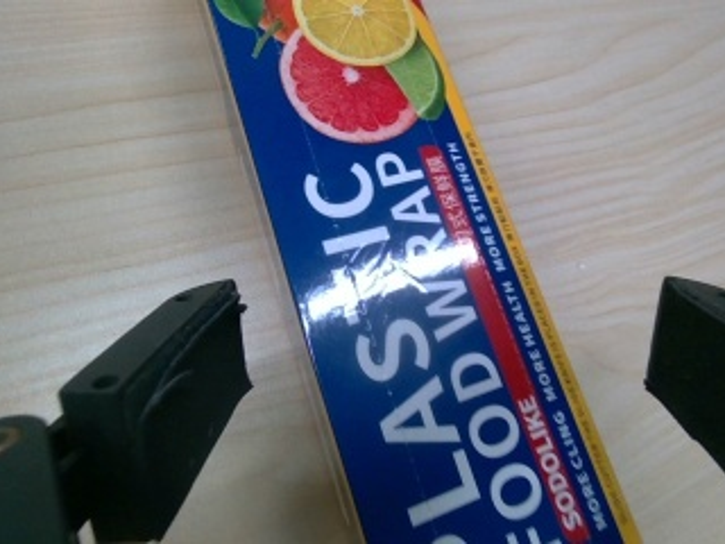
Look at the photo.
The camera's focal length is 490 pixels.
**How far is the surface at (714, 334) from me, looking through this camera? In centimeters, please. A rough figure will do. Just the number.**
7

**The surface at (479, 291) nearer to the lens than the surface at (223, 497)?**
yes

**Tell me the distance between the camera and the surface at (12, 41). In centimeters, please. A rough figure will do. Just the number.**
16

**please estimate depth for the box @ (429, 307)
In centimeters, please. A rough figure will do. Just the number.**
10

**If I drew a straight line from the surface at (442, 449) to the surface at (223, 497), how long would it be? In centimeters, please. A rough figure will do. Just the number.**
7

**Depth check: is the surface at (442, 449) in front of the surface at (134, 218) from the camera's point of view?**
yes

